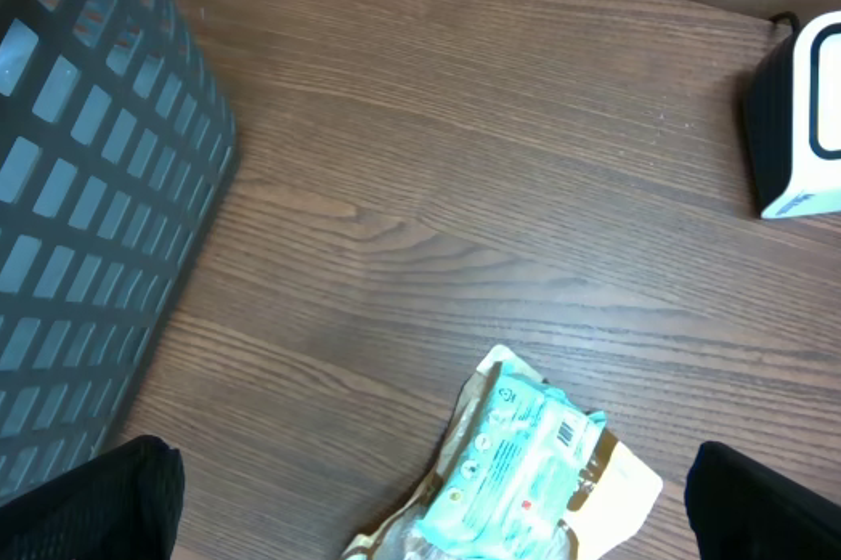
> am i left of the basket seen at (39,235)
no
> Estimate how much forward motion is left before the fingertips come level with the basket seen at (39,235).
144 millimetres forward.
